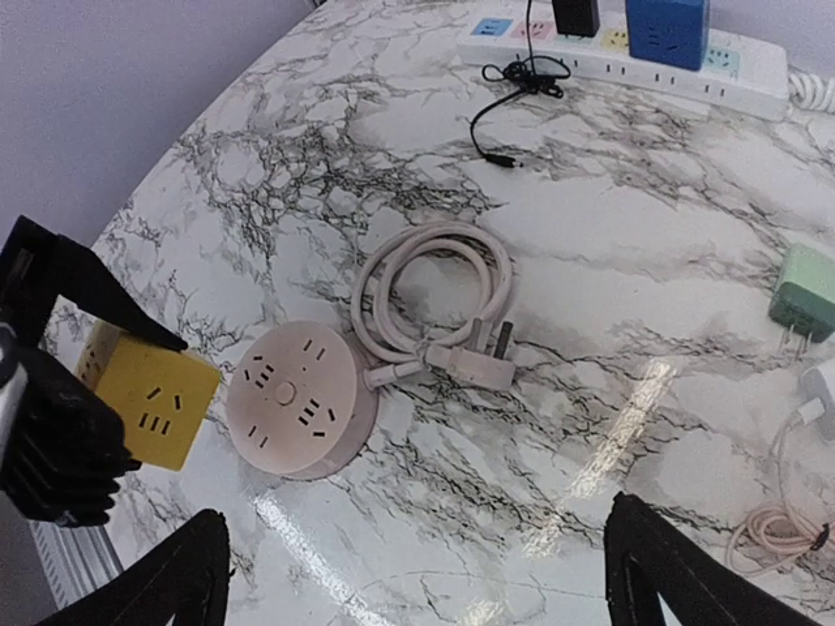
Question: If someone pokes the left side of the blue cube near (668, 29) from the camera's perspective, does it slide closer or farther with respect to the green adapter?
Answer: closer

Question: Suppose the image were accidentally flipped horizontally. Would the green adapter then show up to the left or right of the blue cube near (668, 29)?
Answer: left

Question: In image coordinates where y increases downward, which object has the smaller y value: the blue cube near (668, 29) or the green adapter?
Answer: the blue cube

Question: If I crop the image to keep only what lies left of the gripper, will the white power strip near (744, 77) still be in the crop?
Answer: no

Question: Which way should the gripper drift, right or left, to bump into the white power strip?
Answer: right

